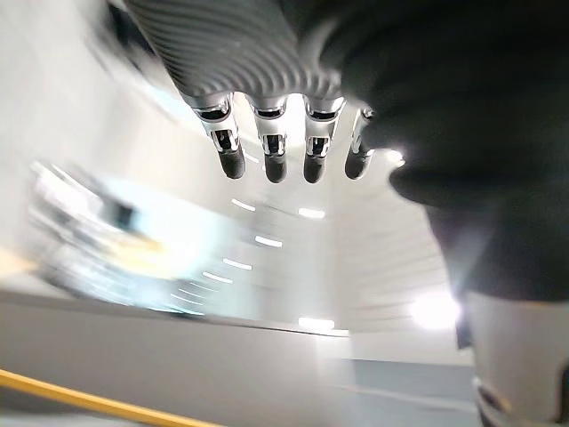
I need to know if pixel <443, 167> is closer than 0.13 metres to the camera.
yep
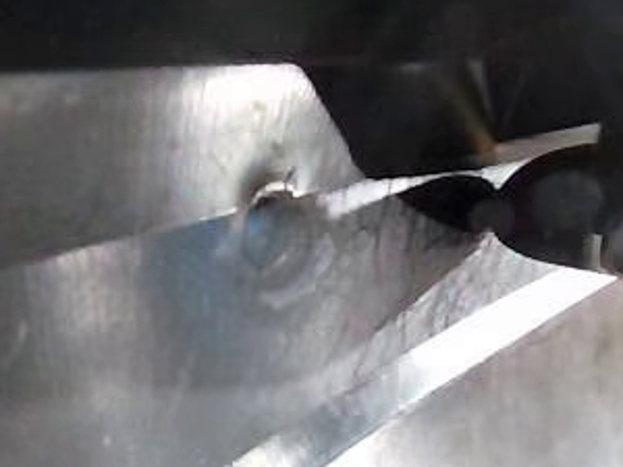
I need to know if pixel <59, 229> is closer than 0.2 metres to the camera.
yep
